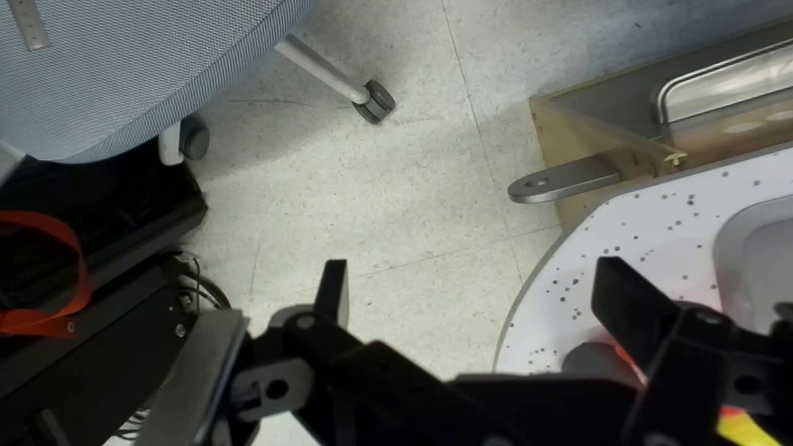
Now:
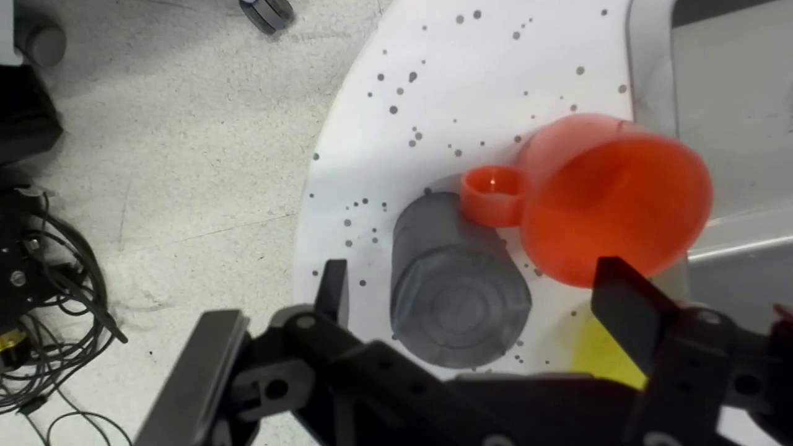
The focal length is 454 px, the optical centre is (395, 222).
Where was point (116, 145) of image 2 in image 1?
[248, 216]
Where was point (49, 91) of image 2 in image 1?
[196, 176]
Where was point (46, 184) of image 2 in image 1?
[192, 249]
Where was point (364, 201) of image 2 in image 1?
[542, 348]
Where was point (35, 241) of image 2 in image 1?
[187, 297]
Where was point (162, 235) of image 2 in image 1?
[285, 287]
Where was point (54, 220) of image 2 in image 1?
[198, 278]
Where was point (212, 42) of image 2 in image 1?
[327, 130]
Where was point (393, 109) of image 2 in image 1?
[563, 297]
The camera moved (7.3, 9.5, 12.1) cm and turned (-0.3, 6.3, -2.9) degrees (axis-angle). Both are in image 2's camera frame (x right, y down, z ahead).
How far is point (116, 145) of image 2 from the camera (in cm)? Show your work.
In image 1: (248, 216)
Lens distortion: small
Without the rotation = (248, 216) rotated by (0.3, -6.3, 2.9) degrees = (191, 204)
Parallax in x = 191 - 116 = 75 px
Pixels from centre = 191 - 395 = -204 px
Depth = (focal length * move right - pixels from centre * move ahead) / parallax = (454 * 7.3 - (-204) * 12.1) / 75 = (3314.2 - (-2468.4)) / 75 = 5782.6 / 75 = 77.1 cm
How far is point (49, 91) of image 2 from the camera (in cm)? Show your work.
In image 1: (196, 176)
Lens distortion: small
Without the rotation = (196, 176) rotated by (0.3, -6.3, 2.9) degrees = (136, 159)
Parallax in x = 136 - 49 = 87 px
Pixels from centre = 136 - 395 = -259 px
Depth = (focal length * move right - pixels from centre * move ahead) / parallax = (454 * 7.3 - (-259) * 12.1) / 87 = (3314.2 - (-3133.9)) / 87 = 6448.1 / 87 = 74.1 cm
